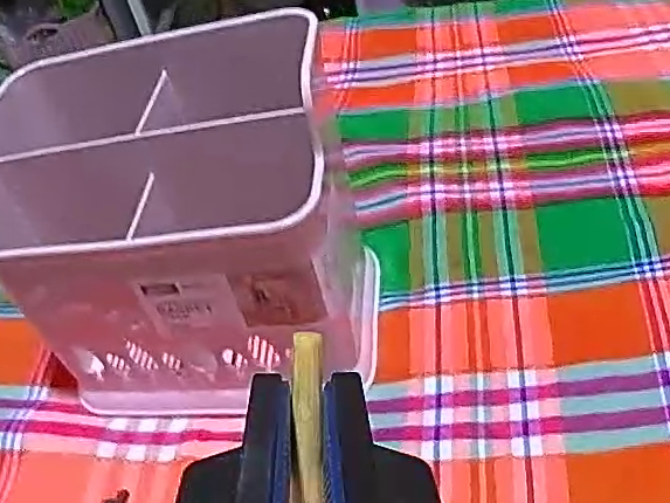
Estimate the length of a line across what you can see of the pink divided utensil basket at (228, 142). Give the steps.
Physical size ≈ 17.0 cm
Opposite edges: (123, 43), (209, 412)
Size in pixels = sqrt((209 - 123)^2 + (412 - 43)^2) = 379 px
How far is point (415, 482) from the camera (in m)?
0.09
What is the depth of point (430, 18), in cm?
56.6
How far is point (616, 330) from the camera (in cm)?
28.8
